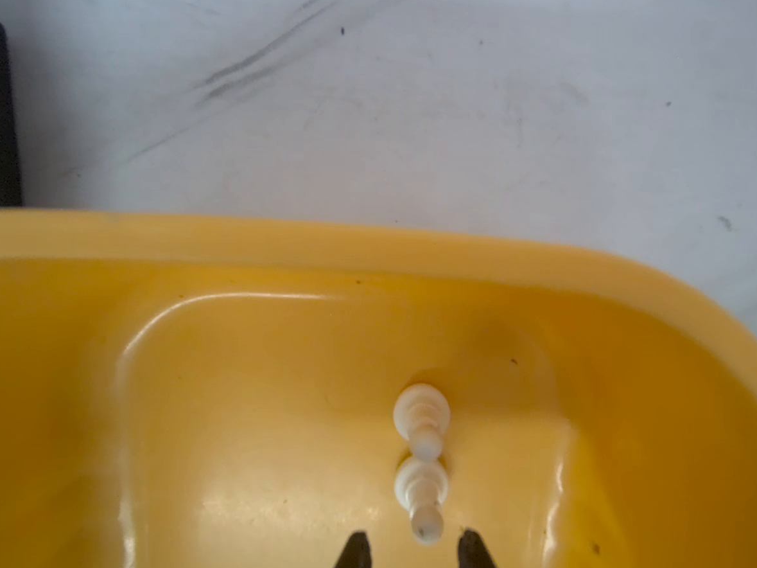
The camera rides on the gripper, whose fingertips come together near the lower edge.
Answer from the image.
Tell me if the yellow bin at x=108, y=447 is further right than the fingers.
no
How far forward is the yellow bin, measured from the fingertips along where the gripper points?
1.2in
